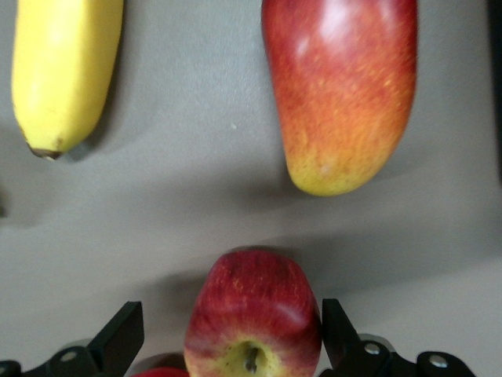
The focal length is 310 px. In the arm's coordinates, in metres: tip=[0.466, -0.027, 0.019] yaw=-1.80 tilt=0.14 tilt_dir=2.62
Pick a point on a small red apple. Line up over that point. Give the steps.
Small red apple: at (255, 323)
Going straight down, the gripper lands at: (234, 307)
Error right in the image ≈ 0.012 m
Error up in the image ≈ 0.015 m, ignoring height (the point only appears below the landing spot because of the viewpoint)
Image right, in the arm's axes = (cos(yaw), sin(yaw)) = (cos(-1.80), sin(-1.80)) = (-0.227, -0.974)
Image up, in the arm's axes = (-sin(yaw), cos(yaw)) = (0.974, -0.227)
Move = error right × image right + error up × image up = 0.012 × (-0.227, -0.974) + 0.015 × (0.974, -0.227) = (0.012, -0.015) m
Goal = tip + move = (0.466, -0.027) + (0.012, -0.015) = (0.478, -0.042) m
Distance to move = √(0.012² + (-0.015)²) = 0.019 m
Lined up before moving (within 0.02 m)? 0.019 < 0.02, so yes
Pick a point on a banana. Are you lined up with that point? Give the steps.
Banana: at (67, 39)
Going straight down, the gripper lands at: (234, 307)
Error right in the image ≈ -0.068 m
Error up in the image ≈ 0.134 m
Image right, in the arm's axes = (cos(yaw), sin(yaw)) = (cos(-1.80), sin(-1.80)) = (-0.227, -0.974)
Image up, in the arm's axes = (-sin(yaw), cos(yaw)) = (0.974, -0.227)
Move = error right × image right + error up × image up = -0.068 × (-0.227, -0.974) + 0.134 × (0.974, -0.227) = (0.146, 0.036) m
Goal = tip + move = (0.466, -0.027) + (0.146, 0.036) = (0.612, 0.009) m
Distance to move = √(0.146² + 0.036²) = 0.150 m
Lined up (within 0.02 m)? 0.150 ≥ 0.02, so no
